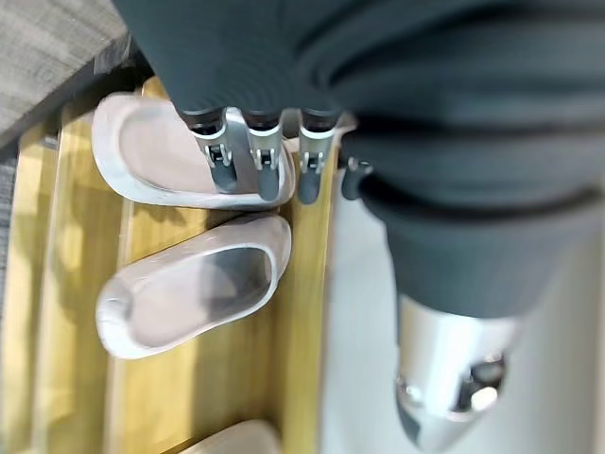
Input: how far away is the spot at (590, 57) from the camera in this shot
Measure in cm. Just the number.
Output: 3.5
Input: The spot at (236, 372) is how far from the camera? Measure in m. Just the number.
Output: 0.356
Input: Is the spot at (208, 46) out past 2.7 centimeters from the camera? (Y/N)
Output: Y.
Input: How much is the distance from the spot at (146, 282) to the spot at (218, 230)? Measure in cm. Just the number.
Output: 7.8
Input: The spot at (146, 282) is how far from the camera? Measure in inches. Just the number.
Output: 8.7
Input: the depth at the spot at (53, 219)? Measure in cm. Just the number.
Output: 32.1
